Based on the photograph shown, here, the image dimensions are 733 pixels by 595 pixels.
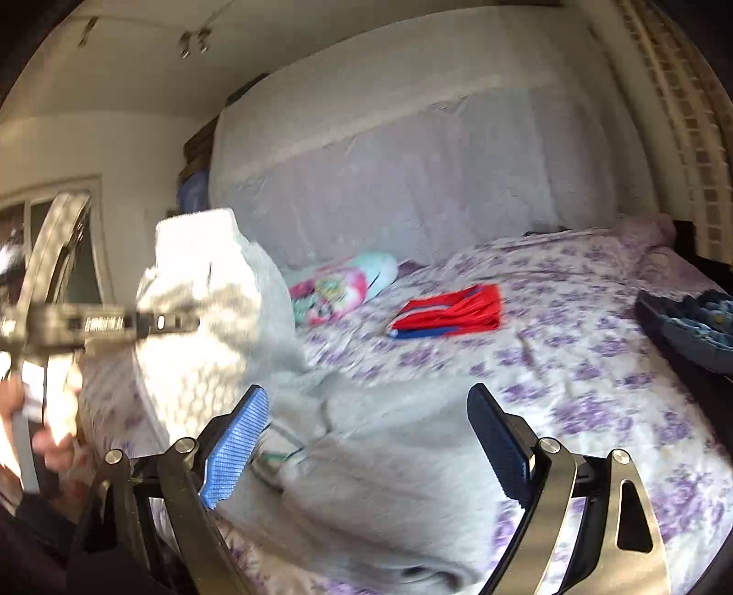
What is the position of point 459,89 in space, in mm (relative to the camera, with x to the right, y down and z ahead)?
(315, -767, 709)

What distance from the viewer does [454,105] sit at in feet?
2.43

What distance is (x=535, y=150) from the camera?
0.65 meters

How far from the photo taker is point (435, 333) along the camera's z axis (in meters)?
0.52

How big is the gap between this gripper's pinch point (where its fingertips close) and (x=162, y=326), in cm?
17.2

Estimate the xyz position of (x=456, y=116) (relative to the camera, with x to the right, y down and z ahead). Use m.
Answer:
(0.299, -0.658, 0.750)

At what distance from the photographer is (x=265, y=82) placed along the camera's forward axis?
3.312 feet

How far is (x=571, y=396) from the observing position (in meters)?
0.25

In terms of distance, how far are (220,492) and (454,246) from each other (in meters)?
0.95

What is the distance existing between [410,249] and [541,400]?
0.81 meters

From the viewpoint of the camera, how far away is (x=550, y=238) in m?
0.69

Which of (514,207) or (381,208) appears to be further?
(381,208)

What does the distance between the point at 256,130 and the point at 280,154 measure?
0.817 ft

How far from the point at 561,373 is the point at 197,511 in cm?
38.6

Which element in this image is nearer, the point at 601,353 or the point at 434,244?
the point at 601,353

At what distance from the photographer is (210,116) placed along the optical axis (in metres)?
1.65

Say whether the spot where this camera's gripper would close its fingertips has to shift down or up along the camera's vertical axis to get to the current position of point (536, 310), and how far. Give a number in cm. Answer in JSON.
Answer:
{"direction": "up", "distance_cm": 4.0}

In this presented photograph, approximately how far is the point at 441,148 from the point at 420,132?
0.317 feet

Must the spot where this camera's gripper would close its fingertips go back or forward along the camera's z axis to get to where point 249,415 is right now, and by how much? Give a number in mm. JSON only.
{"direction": "back", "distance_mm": 33}

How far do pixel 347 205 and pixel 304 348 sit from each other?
66.8cm

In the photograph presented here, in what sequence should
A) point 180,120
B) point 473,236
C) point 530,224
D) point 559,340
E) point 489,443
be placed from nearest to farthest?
point 489,443 → point 559,340 → point 530,224 → point 473,236 → point 180,120

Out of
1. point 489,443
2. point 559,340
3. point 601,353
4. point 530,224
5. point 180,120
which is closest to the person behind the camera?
point 489,443

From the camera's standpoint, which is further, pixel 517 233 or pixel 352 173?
pixel 352 173

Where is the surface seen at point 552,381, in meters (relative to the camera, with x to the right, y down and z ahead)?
(0.228, 0.087, 0.286)

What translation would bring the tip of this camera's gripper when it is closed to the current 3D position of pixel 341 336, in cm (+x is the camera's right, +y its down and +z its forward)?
(-5.7, 1.7, 48.1)

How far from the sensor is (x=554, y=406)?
0.24 metres

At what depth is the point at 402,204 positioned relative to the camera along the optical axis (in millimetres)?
946
